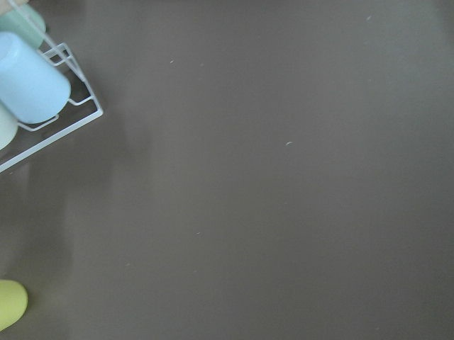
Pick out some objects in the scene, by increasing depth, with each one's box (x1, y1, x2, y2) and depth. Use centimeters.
light blue cup: [0, 32, 71, 124], 37.2 cm
green cup: [0, 4, 46, 50], 39.0 cm
green cup: [0, 280, 28, 332], 41.4 cm
white wire rack: [0, 0, 104, 172], 49.8 cm

